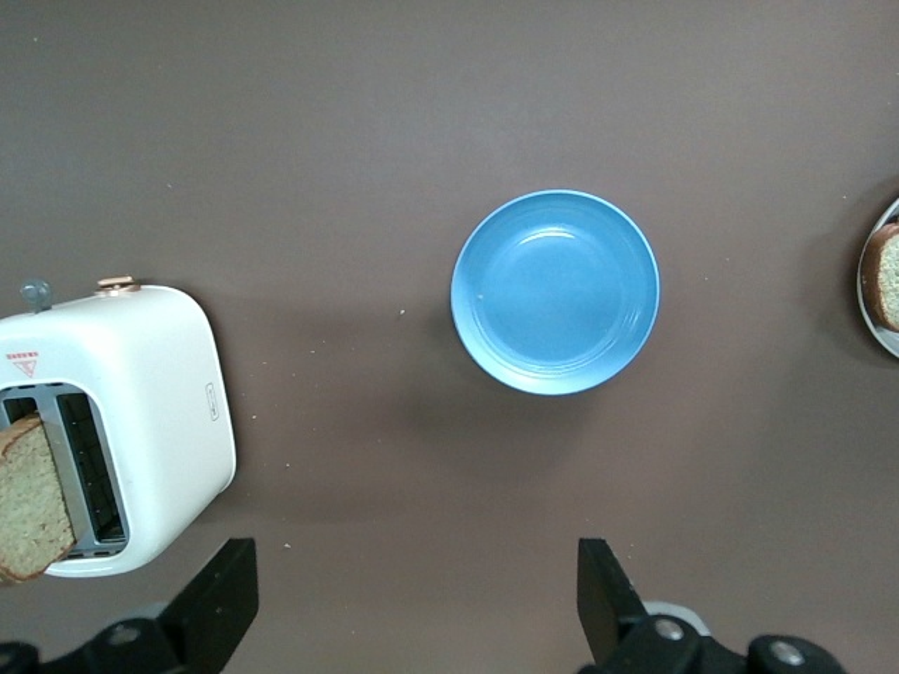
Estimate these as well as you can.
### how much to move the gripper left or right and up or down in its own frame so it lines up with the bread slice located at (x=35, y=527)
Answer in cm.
30.4 cm to the left, then 9.7 cm down

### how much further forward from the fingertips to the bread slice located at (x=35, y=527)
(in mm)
233 mm

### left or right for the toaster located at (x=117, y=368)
Left

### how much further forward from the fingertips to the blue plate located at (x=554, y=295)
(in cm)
38.3 cm

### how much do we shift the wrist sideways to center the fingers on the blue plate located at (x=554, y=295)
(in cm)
10.8 cm to the right

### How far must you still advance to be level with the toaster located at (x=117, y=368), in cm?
24.9 cm

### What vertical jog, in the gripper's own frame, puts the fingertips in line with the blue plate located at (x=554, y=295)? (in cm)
7.6 cm up

